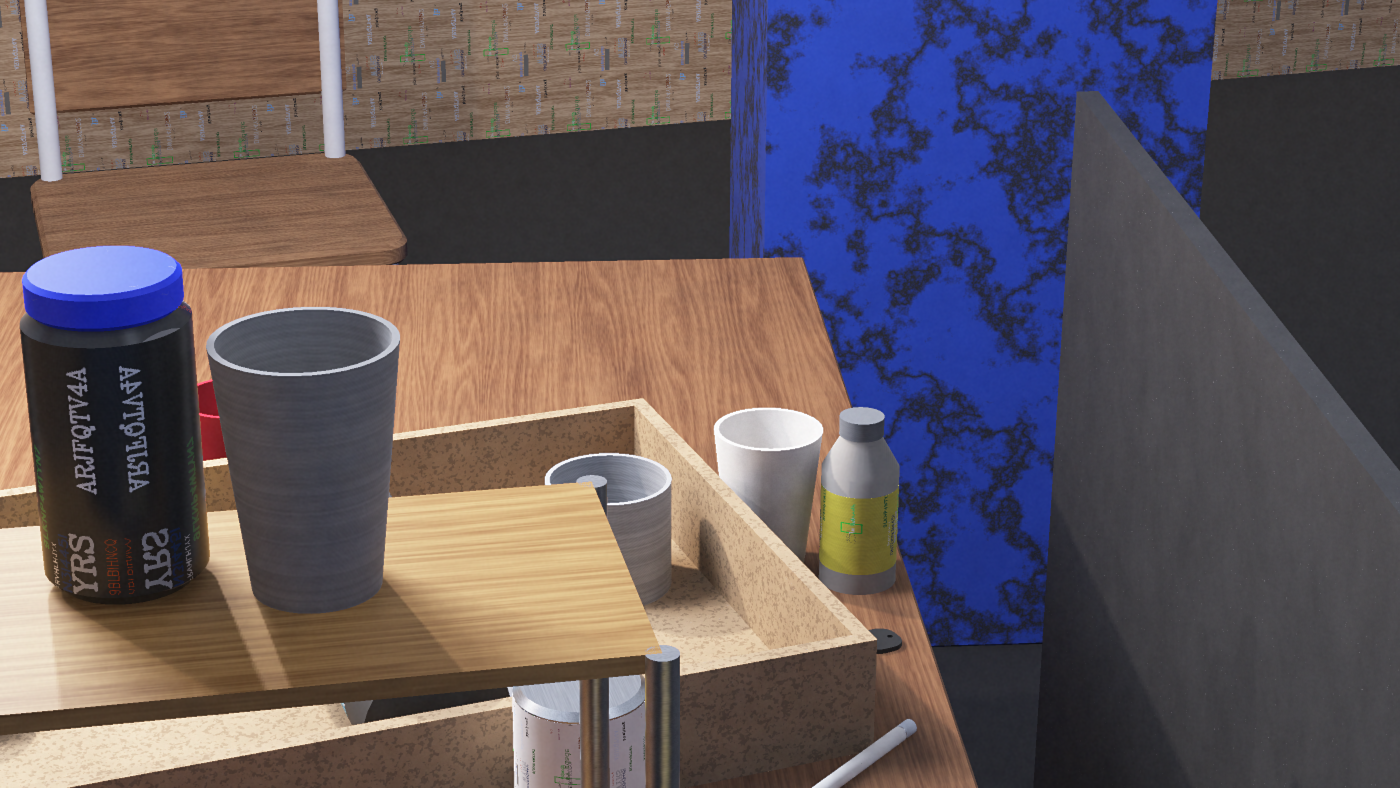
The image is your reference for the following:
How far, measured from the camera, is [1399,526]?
59.58 inches

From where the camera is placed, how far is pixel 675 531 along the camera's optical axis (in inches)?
71.23

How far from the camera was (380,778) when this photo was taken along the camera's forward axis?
4.707ft

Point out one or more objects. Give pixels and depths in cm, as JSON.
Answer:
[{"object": "jar", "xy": [114, 423], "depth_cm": 99.7}]

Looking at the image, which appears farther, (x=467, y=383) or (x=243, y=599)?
(x=467, y=383)

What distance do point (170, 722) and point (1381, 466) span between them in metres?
0.755

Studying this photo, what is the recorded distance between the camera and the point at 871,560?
1737mm

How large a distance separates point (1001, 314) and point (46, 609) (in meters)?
2.111

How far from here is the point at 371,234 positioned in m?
3.239

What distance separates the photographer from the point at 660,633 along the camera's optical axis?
1686mm

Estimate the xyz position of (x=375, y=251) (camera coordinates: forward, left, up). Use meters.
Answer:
(3.195, 0.401, 0.176)

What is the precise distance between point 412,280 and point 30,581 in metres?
1.282

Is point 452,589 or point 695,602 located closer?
point 452,589

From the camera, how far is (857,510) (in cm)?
172.2

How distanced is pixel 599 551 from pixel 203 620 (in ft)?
0.548

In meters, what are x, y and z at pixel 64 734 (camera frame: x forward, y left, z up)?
(1.561, 0.384, -0.206)

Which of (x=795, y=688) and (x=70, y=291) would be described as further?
(x=795, y=688)

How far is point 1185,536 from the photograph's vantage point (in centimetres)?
200.4
